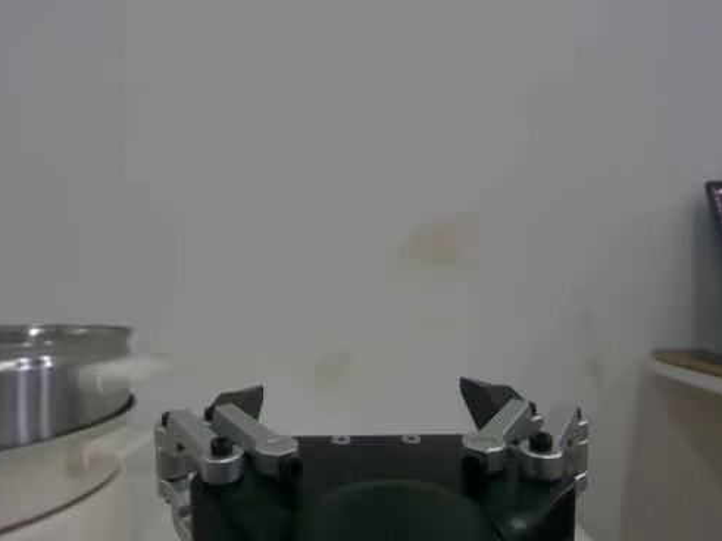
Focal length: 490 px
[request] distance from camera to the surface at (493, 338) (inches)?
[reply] 27.0 inches
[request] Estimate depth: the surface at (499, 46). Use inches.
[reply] 27.8 inches
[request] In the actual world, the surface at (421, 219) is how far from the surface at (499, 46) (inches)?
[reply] 10.8 inches
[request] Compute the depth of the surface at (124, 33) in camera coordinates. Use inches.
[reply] 28.8 inches
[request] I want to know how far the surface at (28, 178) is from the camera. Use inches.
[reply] 28.6 inches
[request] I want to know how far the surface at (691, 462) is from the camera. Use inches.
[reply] 26.4 inches
